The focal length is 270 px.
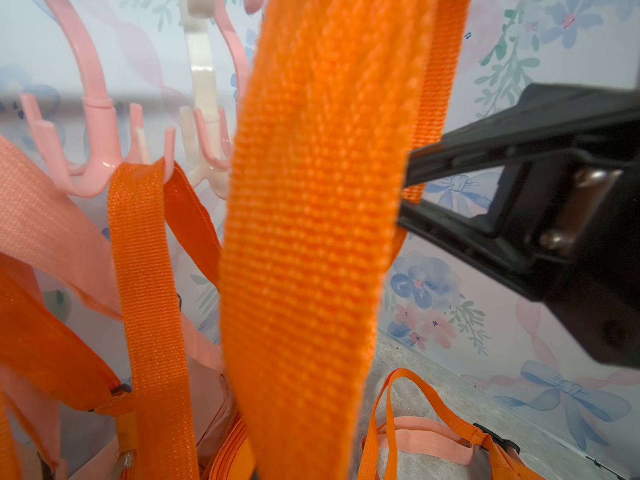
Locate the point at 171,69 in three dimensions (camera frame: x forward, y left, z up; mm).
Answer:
(337, 194, 208)

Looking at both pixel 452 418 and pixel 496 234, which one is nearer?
pixel 496 234

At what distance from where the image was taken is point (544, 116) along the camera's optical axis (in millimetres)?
93

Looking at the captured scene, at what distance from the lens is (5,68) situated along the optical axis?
22.3cm

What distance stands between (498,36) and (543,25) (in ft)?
0.167

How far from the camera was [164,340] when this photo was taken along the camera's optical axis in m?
0.120

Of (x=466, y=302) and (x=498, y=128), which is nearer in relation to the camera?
(x=498, y=128)

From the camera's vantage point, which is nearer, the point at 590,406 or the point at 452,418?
the point at 452,418

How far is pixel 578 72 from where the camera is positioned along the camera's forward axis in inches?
16.09

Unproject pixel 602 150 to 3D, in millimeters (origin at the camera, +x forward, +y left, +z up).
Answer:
(87, -81, 24)

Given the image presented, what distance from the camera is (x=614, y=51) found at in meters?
0.385

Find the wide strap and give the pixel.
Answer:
[311, 208]

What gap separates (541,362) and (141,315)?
2.324ft

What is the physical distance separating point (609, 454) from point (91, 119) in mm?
889

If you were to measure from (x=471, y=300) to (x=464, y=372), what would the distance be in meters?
0.188

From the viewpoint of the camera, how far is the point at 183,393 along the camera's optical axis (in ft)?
0.403

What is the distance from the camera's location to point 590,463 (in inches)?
20.35

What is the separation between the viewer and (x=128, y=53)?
295 mm
